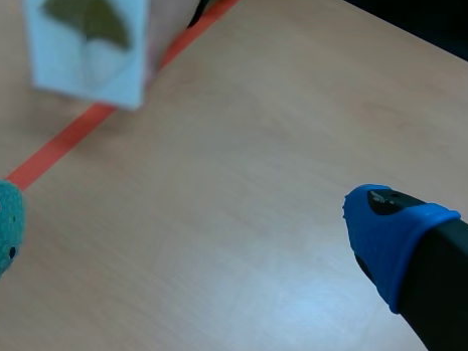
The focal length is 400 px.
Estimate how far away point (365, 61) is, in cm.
50.5
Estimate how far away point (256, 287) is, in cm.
31.8
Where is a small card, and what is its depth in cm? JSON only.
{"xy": [85, 2], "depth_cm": 26.6}
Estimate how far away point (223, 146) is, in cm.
39.1
